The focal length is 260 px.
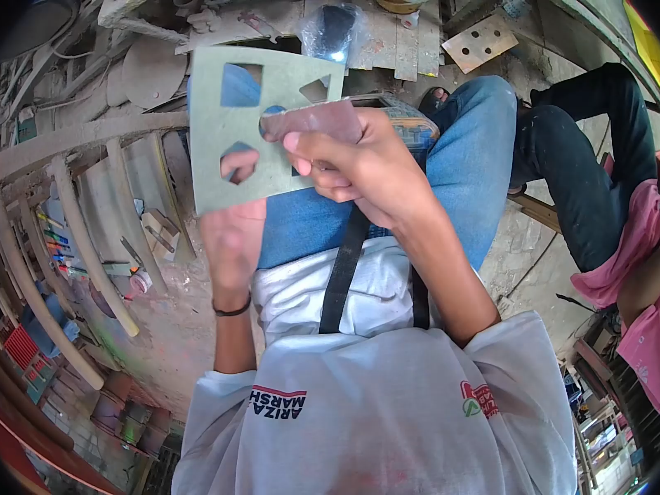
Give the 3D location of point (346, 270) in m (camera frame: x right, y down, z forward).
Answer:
(0.018, 0.025, 0.277)

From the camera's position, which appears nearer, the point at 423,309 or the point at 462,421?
the point at 462,421

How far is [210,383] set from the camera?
0.899ft

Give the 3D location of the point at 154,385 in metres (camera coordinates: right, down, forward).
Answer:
(-1.700, 1.308, 1.741)

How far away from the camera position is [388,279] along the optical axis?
276mm

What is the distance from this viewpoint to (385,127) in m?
0.16

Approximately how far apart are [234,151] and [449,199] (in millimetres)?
266

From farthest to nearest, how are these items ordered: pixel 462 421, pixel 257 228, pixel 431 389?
pixel 257 228 → pixel 431 389 → pixel 462 421

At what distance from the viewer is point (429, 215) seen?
17.2 cm

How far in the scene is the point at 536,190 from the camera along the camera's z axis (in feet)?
2.62

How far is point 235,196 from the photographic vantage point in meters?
0.18

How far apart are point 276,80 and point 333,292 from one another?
214mm

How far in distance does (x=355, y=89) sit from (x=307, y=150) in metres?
0.72

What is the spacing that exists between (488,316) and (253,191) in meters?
0.27

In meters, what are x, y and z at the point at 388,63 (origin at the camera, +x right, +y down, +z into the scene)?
(0.125, -0.401, 0.434)

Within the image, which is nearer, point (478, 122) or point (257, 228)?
point (257, 228)

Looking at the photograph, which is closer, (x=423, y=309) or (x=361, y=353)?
(x=361, y=353)

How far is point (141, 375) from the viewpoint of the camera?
67.97 inches

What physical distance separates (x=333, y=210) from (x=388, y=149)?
0.15 m

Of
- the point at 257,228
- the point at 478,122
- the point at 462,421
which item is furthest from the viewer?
the point at 478,122

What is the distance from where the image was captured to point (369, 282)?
0.27 meters

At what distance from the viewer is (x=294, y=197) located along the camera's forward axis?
292 millimetres

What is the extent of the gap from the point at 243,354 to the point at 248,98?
0.28 metres
